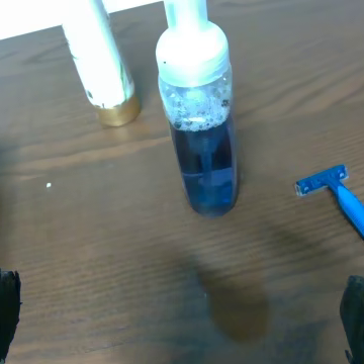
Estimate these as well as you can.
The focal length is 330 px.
[request] left shift needed to align gripper with the blue pump bottle at pixel [202, 132]? (yes/no)
[reply] No.
[request] pointing at the white tube at pixel [99, 61]: required horizontal and vertical move
I need it in cm.
[reply] 7 cm to the left / 5 cm up.
[request] Please report the distance between the lens and the white tube at pixel [99, 61]. I need it in cm.
[reply] Around 30 cm.
